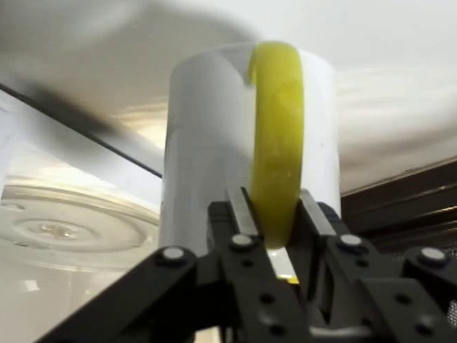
Comparing how far the yellow handle located at 278,128 and the white mug located at 210,141 are from the camera, the farther is the white mug.
The yellow handle located at 278,128 measures 1.6 centimeters across.
